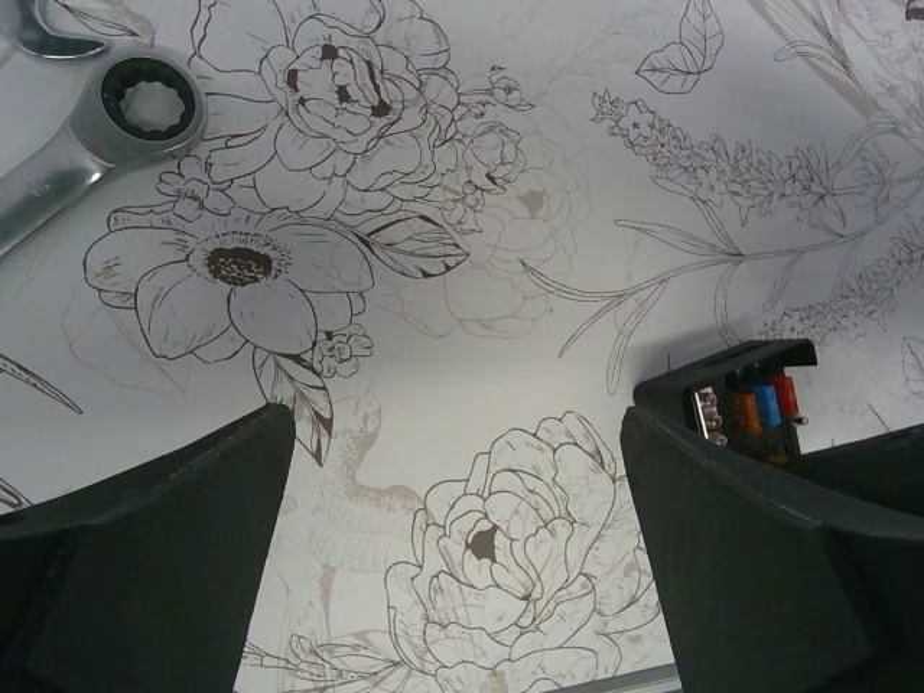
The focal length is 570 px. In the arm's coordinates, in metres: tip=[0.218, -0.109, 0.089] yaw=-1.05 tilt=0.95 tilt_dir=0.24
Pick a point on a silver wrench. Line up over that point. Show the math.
Silver wrench: pixel (97, 140)
Where the gripper would land: (371, 396)
Gap right in the image ~ -0.095 m
Gap up in the image ~ 0.087 m
Image right, in the arm's axes = (cos(yaw), sin(yaw)) = (cos(-1.05), sin(-1.05)) = (0.498, -0.867)
Image up, in the arm's axes = (-sin(yaw), cos(yaw)) = (0.867, 0.498)
Move = gap right * image right + gap up * image up = -0.095 * (0.498, -0.867) + 0.087 * (0.867, 0.498) = (0.028, 0.126) m
New position = tip + move = (0.218, -0.109) + (0.028, 0.126) = (0.246, 0.017) m
Distance to move = sqrt(0.028**2 + 0.126**2) = 0.129 m
Lined up already (within 0.02 m)? 0.129 >= 0.02, so no
